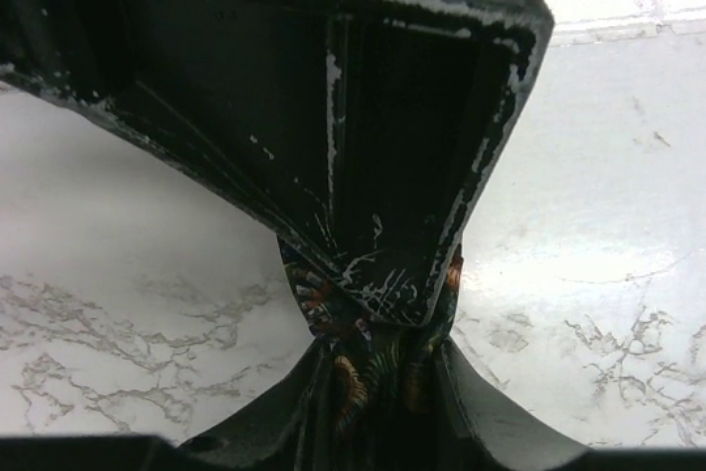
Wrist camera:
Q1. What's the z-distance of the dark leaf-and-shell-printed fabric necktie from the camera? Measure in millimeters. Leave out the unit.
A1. 123

